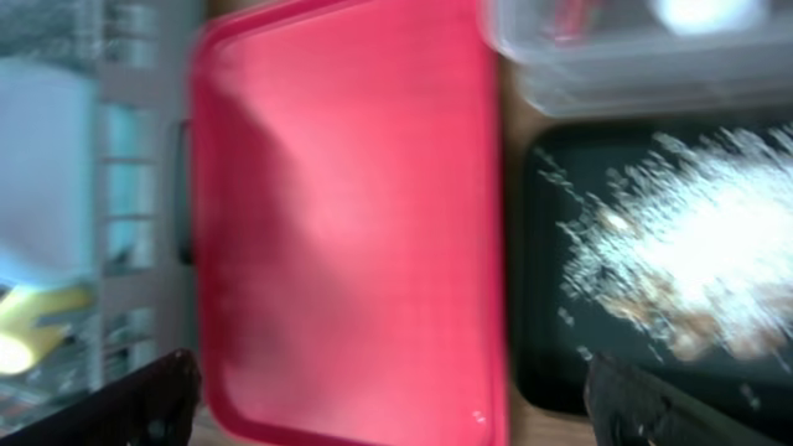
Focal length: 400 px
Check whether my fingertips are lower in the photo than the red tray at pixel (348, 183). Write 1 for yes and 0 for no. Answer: 1.
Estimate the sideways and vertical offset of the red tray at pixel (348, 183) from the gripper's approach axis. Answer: To center the red tray at pixel (348, 183) on the tool axis, the gripper moves 4.0 centimeters to the left and 4.5 centimeters down.
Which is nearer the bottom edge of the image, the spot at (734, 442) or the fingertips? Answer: The spot at (734, 442) is nearer the bottom of the image than the fingertips.
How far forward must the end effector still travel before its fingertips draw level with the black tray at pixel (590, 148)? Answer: About 20.2 centimeters.
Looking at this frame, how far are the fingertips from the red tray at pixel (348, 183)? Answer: Around 26.9 centimeters to the red tray at pixel (348, 183).
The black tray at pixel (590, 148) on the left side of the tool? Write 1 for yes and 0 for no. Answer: 0
